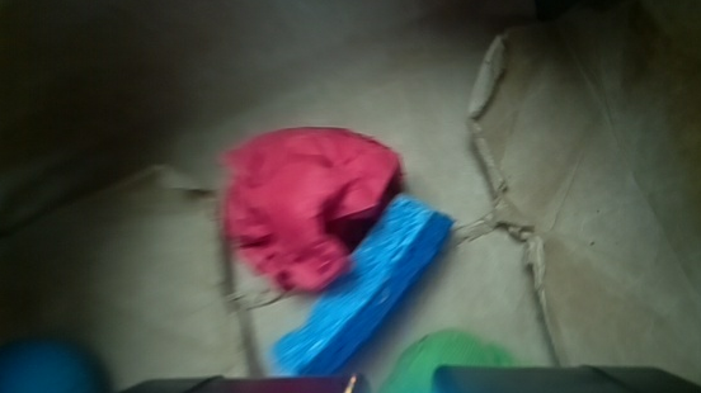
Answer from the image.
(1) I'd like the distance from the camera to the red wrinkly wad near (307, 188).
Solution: That's 4.5 inches.
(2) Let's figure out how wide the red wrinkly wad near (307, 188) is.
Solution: That'd be about 1.9 inches.
